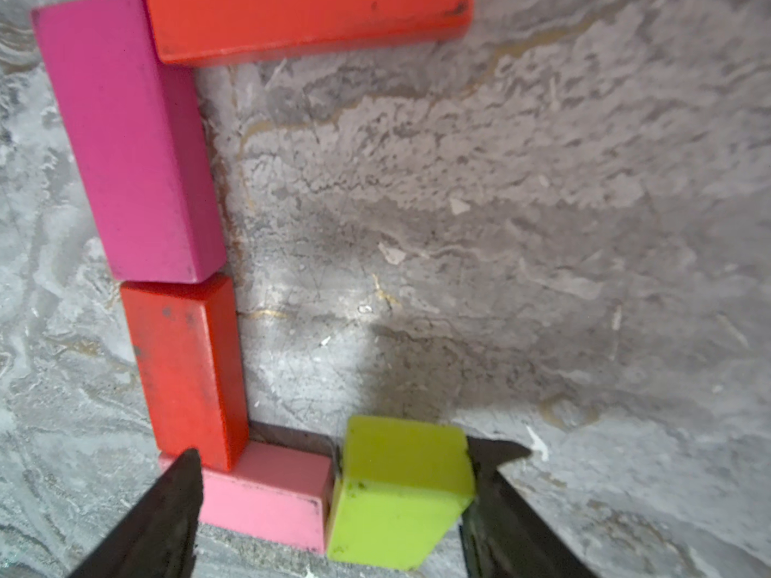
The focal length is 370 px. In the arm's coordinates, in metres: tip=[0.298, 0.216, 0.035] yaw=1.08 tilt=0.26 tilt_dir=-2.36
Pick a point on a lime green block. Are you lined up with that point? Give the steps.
Lime green block: pixel (405, 490)
Where the gripper would land: (352, 405)
Error right in the image: about 0.019 m
Error up in the image: about 0.008 m (measured parallel to the ground, though from here the point appears below the landing spot)
Image right, in the arm's axes = (cos(yaw), sin(yaw)) = (cos(1.08), sin(1.08)) = (0.471, 0.882)
Image up, in the arm's axes = (-sin(yaw), cos(yaw)) = (-0.882, 0.471)
Move = error right * image right + error up * image up = 0.019 * (0.471, 0.882) + 0.008 * (-0.882, 0.471) = (0.002, 0.021) m
Target = tip + move = (0.298, 0.216) + (0.002, 0.021) = (0.300, 0.237) m
Length of the move = sqrt(0.002^2 + 0.021^2) = 0.021 m
Lined up (within 0.02 m)? 0.021 >= 0.02, so no
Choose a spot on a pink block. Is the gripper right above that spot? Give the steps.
Pink block: pixel (126, 99)
Where the gripper would land: (352, 405)
Error right in the image: about -0.047 m
Error up in the image: about 0.084 m
Image right, in the arm's axes = (cos(yaw), sin(yaw)) = (cos(1.08), sin(1.08)) = (0.471, 0.882)
Image up, in the arm's axes = (-sin(yaw), cos(yaw)) = (-0.882, 0.471)
Move = error right * image right + error up * image up = -0.047 * (0.471, 0.882) + 0.084 * (-0.882, 0.471) = (-0.096, -0.002) m
Target = tip + move = (0.298, 0.216) + (-0.096, -0.002) = (0.202, 0.214) m
Length of the move = sqrt((-0.096)^2 + (-0.002)^2) = 0.096 m
Lined up (within 0.02 m)? 0.096 >= 0.02, so no
